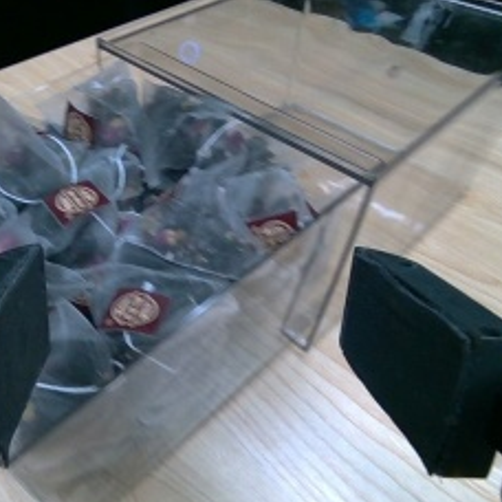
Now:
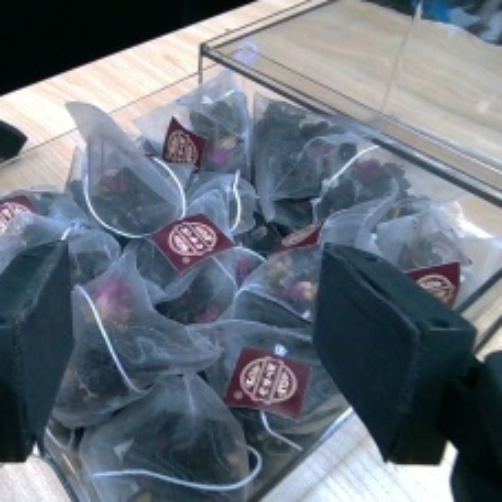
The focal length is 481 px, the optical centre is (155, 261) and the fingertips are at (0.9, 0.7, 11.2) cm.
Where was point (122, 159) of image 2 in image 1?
[21, 138]
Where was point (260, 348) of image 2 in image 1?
[131, 286]
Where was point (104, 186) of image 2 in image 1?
[5, 160]
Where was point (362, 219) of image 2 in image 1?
[211, 175]
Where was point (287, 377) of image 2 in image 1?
[150, 306]
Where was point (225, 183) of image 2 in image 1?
[110, 155]
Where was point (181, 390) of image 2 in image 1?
[58, 318]
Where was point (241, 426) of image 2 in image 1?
[108, 344]
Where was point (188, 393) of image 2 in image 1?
[63, 321]
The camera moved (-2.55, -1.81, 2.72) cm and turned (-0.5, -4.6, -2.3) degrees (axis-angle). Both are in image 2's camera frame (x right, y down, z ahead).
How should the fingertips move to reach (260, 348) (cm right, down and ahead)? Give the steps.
Match in image 1: (131, 286)
Lens distortion: small
Without the rotation = (131, 286) rotated by (0.5, 4.6, 2.3) degrees = (169, 282)
Disparity in x = 169 − 260 = -91 px
Pixels from centre = 169 − 155 = 14 px
Depth = (focal length × move right − pixels from centre × move ahead) / disparity = (481 × (-2.55) − 14 × 2.72) / (-91) = (-1226.55 − 38.08) / (-91) = -1264.63 / (-91) = 13.9 cm
Right of the camera = (x − centre x) × depth / focal length = (260 − 155) × 13.9 / 481 = 3.0 cm
Down from the camera = (y − centre y) × depth / focal length = (348 − 261) × 13.9 / 481 = 2.5 cm
Offset = (right, down, depth) − fingertips = (3.0, 2.5, 13.9) − (0.9, 0.7, 11.2) = (2.1, 1.8, 2.7) cm
Is that point where the fingertips would close? no
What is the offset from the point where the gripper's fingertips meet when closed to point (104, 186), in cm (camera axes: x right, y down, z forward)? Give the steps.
Match in image 1: (5, 160)
Lens distortion: small
Without the rotation = (5, 160) rotated by (0.5, 4.6, 2.3) degrees = (50, 153)
Disparity in x = 50 − 104 = -54 px
Pixels from centre = 50 − 155 = -105 px
Depth = (focal length × move right − pixels from centre × move ahead) / disparity = (481 × (-2.55) − (-105) × 2.72) / (-54) = (-1226.55 − (-285.6)) / (-54) = -940.95 / (-54) = 17.4 cm
Right of the camera = (x − centre x) × depth / focal length = (104 − 155) × 17.4 / 481 = -1.8 cm
Down from the camera = (y − centre y) × depth / focal length = (186 − 261) × 17.4 / 481 = -2.7 cm
Offset = (right, down, depth) − fingertips = (-1.8, -2.7, 17.4) − (0.9, 0.7, 11.2) = (-2.7, -3.4, 6.2) cm
Is that point where the fingertips would close? no
